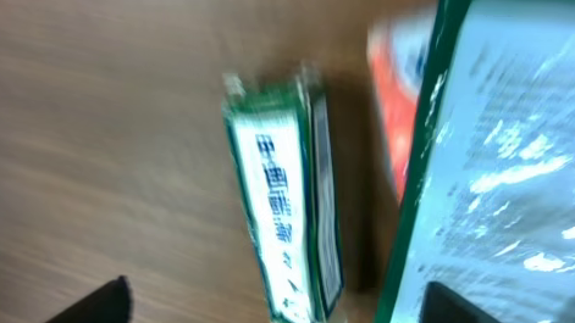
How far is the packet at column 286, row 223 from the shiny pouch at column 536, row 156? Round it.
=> Estimated: 0.08 m.
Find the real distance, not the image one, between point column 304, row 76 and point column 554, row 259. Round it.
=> I get 0.10 m.
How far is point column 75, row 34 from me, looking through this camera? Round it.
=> Roughly 0.17 m from the viewpoint.
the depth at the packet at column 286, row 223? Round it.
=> Looks like 0.14 m.
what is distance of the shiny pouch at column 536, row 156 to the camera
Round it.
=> Approximately 0.09 m.
